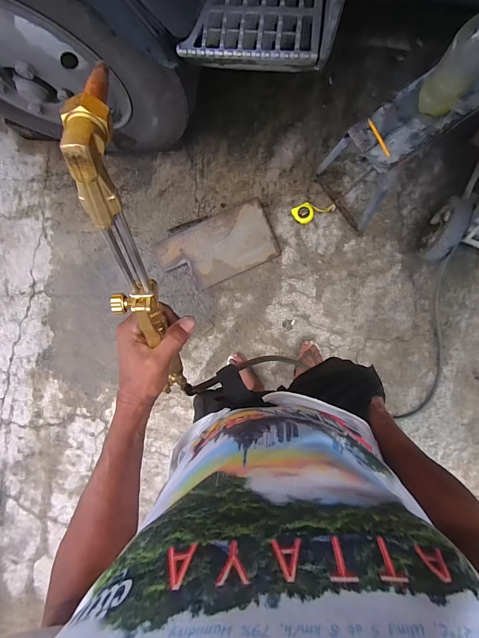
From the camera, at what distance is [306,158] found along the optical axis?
53.01 inches

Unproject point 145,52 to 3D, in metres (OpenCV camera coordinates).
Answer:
(-0.212, -0.600, 0.733)

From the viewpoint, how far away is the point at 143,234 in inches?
55.22

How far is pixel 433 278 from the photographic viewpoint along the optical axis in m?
1.291

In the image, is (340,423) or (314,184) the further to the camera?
(314,184)

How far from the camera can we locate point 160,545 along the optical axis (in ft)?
0.731

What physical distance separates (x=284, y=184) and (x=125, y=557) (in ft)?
4.483

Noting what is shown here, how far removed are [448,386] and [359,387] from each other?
92.3 centimetres

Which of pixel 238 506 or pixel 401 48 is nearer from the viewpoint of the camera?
pixel 238 506

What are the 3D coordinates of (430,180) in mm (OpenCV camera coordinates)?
(754, -546, 1289)

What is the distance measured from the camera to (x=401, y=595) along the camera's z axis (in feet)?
0.598

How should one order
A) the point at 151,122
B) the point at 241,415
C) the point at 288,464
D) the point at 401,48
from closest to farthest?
the point at 288,464
the point at 241,415
the point at 151,122
the point at 401,48

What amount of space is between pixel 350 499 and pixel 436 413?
4.229 feet

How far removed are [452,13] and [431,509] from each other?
1622 mm

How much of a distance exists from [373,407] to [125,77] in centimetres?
102.7

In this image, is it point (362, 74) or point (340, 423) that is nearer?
point (340, 423)

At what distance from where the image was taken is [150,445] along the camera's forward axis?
143.2 centimetres

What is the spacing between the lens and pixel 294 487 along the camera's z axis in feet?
0.889

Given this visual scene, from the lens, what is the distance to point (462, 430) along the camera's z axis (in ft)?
4.238

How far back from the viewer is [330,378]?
604mm

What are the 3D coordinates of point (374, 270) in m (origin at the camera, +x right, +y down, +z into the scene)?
(0.549, -0.198, 1.325)

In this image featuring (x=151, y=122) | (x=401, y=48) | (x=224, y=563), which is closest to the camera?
(x=224, y=563)

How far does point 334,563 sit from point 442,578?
0.061 meters
